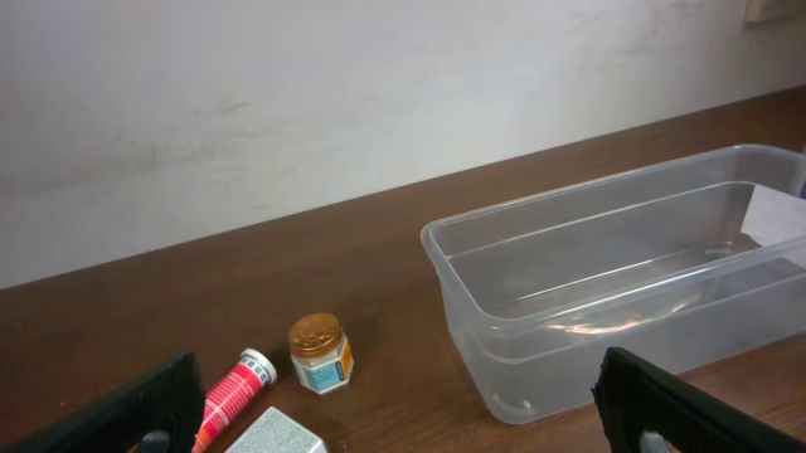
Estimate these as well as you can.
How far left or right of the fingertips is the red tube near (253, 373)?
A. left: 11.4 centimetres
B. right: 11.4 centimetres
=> A
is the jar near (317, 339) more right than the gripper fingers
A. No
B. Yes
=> A
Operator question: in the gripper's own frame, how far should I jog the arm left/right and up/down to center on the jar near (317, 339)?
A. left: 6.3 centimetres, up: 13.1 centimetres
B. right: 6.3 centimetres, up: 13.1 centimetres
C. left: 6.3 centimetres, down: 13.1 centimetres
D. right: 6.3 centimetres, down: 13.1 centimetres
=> C
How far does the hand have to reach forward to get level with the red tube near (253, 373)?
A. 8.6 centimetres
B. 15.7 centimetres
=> B
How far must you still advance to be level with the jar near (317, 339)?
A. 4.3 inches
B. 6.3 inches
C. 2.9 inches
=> B
